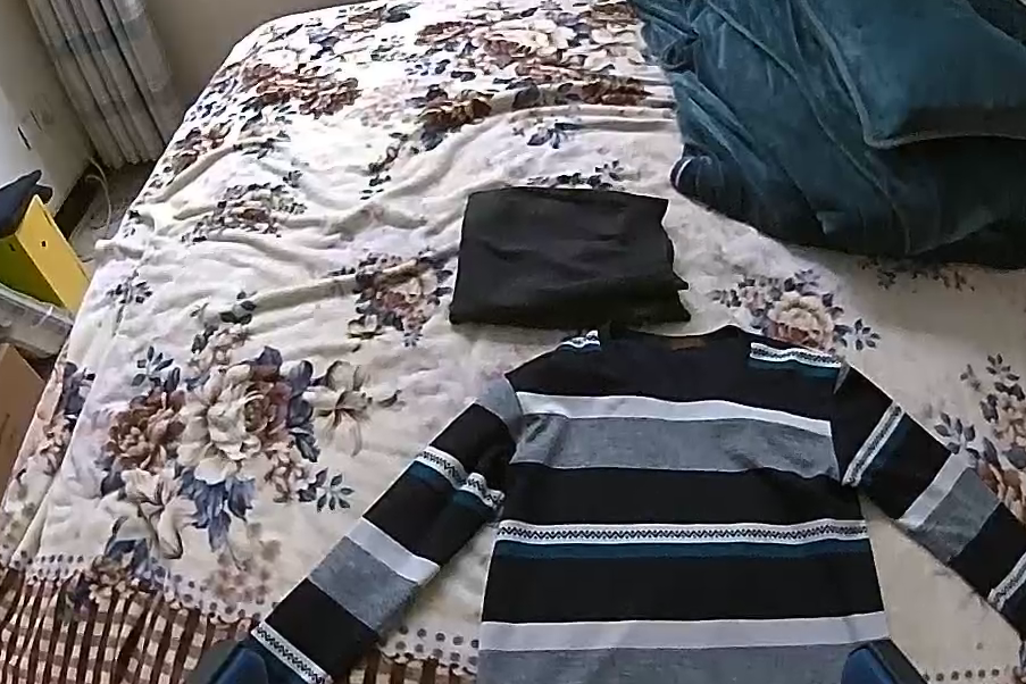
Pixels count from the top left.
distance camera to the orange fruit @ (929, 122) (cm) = orange fruit not visible
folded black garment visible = yes
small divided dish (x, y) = not in view
